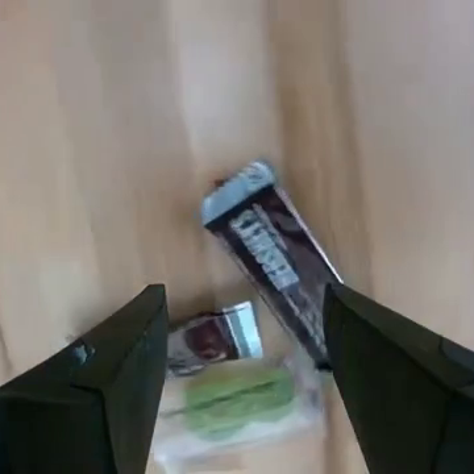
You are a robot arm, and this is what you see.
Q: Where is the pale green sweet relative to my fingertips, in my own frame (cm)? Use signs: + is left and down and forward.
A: 0.2, 6.2, 3.8
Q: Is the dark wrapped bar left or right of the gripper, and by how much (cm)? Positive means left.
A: -1.0
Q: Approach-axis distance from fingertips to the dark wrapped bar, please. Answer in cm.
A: 4.3
